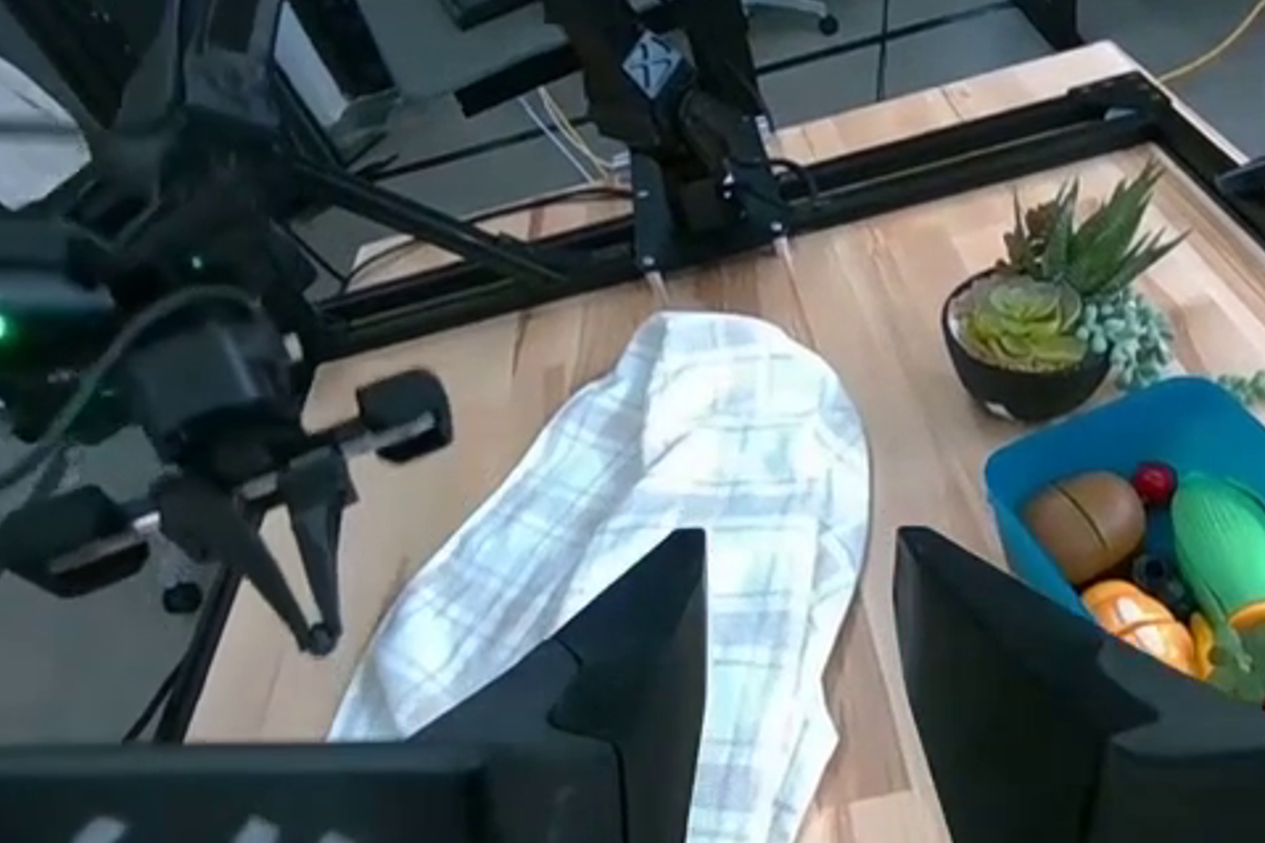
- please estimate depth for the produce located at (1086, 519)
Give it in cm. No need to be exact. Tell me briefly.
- The produce located at (1086, 519) has a depth from the camera of 41 cm.
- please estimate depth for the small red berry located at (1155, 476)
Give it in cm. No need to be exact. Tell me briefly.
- The small red berry located at (1155, 476) has a depth from the camera of 45 cm.
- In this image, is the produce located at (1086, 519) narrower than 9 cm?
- Yep
